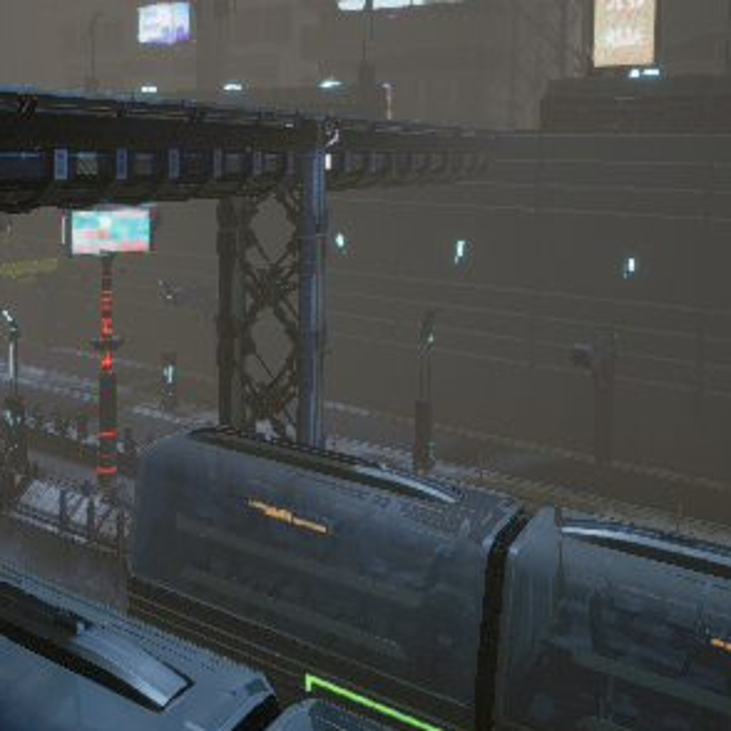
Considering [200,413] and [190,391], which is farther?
[190,391]

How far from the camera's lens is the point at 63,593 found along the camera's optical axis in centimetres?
2227

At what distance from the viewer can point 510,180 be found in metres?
30.1

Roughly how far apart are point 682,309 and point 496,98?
62.2ft

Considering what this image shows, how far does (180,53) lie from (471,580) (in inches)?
1964

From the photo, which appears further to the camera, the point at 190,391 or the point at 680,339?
the point at 190,391

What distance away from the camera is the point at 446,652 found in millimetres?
16749

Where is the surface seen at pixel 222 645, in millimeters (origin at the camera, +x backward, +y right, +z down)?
(-17324, -2852, 5301)

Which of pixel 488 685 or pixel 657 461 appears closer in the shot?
pixel 488 685

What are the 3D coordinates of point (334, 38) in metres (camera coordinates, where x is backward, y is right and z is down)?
(-43.91, -1.81, -19.29)

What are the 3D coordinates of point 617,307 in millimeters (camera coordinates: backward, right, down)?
(-29257, 9189, -2346)

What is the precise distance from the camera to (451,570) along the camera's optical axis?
16.4 meters

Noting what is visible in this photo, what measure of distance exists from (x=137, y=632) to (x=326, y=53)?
116ft

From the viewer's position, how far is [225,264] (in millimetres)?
21169

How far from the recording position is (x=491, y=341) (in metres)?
32.1

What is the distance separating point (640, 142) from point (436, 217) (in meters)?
8.46

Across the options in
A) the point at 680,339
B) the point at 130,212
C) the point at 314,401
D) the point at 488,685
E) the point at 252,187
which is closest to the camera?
the point at 488,685

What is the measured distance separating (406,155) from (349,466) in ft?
37.0

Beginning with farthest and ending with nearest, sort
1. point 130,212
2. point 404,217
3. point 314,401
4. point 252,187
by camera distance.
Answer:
1. point 404,217
2. point 130,212
3. point 314,401
4. point 252,187

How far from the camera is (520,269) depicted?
30921 mm

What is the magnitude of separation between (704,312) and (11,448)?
24471 mm

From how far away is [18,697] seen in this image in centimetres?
1263

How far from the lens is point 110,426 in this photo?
26451 mm
